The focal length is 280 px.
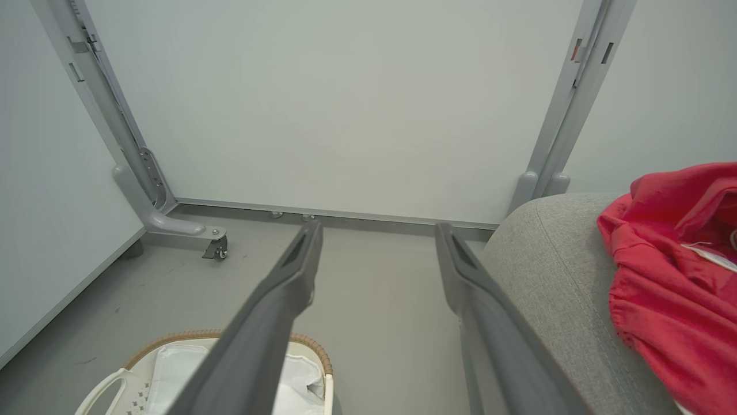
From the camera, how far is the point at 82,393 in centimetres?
47.3

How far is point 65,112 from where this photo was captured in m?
0.507

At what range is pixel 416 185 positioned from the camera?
688mm

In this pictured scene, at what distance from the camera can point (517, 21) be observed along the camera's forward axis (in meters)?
0.477

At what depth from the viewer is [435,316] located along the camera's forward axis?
598 mm

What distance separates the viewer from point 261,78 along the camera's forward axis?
59.0cm

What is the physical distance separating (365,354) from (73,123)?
0.722 metres

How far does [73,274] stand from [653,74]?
46.46 inches

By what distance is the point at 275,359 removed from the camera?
6.9cm

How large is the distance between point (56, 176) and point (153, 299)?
0.317 metres

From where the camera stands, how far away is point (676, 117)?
0.515m

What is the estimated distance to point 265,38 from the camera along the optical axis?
0.544 meters

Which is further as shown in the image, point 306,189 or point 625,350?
point 306,189

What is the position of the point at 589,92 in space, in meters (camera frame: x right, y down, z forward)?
(0.421, -0.216, 0.522)

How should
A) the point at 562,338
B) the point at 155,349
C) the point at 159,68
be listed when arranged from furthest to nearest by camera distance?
the point at 159,68 → the point at 155,349 → the point at 562,338

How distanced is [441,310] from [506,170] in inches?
13.50

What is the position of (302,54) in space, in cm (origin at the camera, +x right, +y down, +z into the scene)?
(-12.9, -30.0, 55.3)

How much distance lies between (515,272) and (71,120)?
2.667 feet

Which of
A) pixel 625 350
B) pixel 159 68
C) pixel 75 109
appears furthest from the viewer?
pixel 159 68

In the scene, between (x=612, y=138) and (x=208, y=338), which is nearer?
(x=208, y=338)

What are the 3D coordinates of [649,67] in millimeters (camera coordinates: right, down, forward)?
(503, -250, 479)

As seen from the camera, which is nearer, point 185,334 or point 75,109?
point 185,334

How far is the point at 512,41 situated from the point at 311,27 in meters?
0.365
